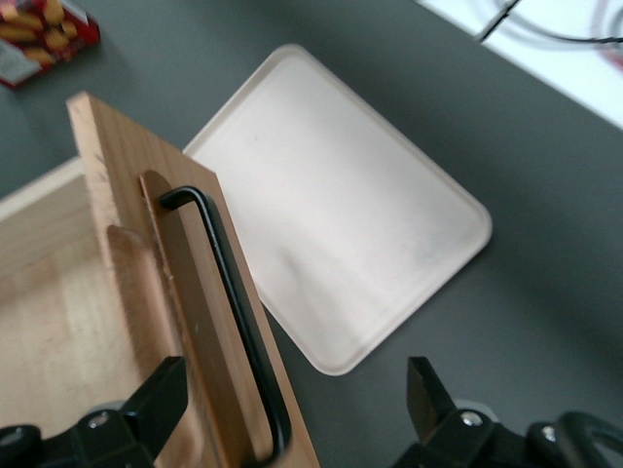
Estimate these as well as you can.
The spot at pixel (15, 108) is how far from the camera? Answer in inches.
approx. 26.4 inches
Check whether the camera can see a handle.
yep
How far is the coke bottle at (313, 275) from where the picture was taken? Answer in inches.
coke bottle not found
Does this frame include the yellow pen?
nope
